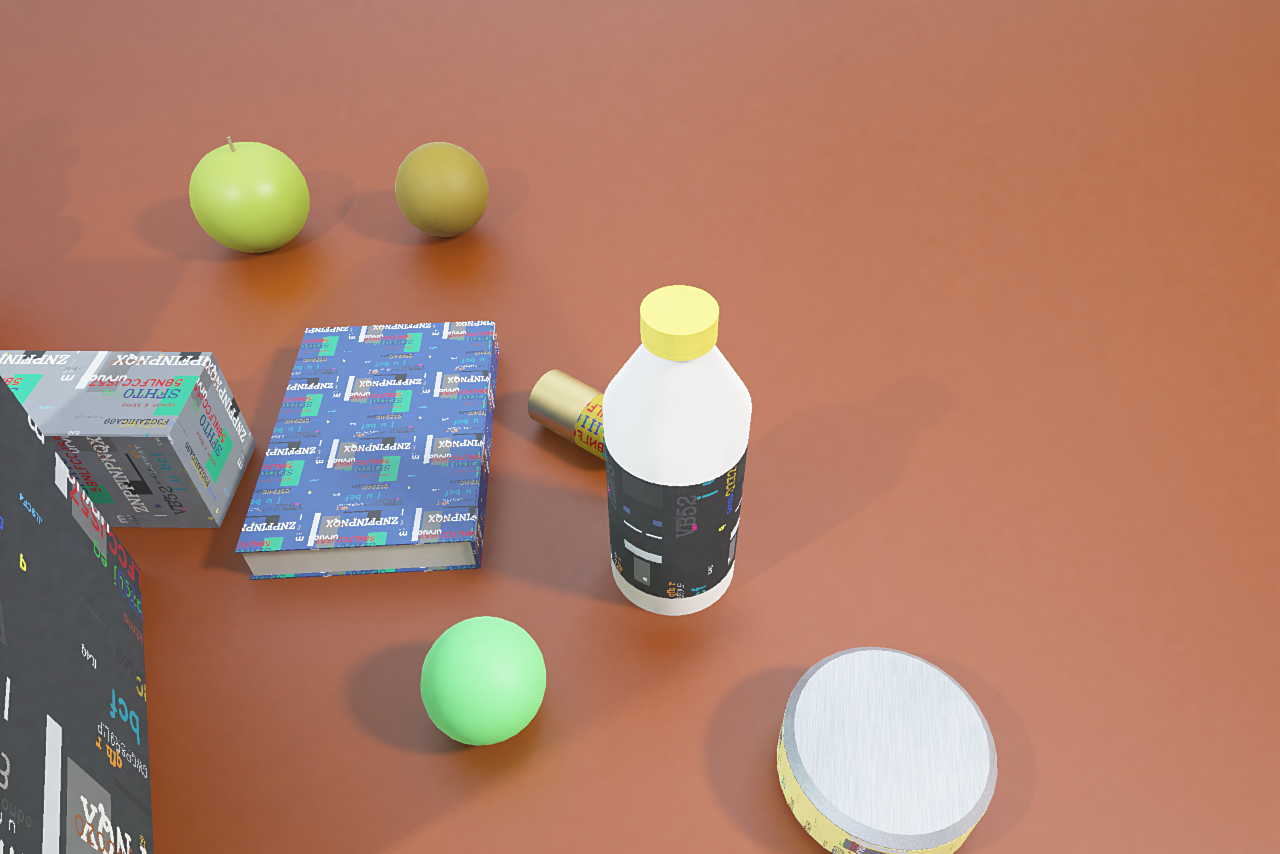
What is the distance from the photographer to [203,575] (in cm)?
45.8

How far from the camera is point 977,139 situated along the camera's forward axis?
2.486ft

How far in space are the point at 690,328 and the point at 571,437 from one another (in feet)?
0.603

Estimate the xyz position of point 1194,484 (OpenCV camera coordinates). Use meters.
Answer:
(0.307, 0.032, 0.493)

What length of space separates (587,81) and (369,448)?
1.639 ft

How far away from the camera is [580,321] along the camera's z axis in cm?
59.6

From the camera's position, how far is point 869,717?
36.4 cm

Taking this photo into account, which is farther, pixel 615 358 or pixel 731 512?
pixel 615 358

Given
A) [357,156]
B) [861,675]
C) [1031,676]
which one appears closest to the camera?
[861,675]

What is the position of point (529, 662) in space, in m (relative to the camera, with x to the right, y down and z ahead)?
(-0.046, 0.099, 0.374)

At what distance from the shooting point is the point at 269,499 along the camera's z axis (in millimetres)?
461

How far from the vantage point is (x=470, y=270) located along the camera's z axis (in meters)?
0.637

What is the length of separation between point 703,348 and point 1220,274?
483 millimetres

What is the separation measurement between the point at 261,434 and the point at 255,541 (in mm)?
105

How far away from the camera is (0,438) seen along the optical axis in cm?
34.3

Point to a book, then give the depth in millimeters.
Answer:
(378,454), 482 millimeters

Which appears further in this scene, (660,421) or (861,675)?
(861,675)

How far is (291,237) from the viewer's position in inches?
25.28

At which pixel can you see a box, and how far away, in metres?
(138, 430), 0.428 metres
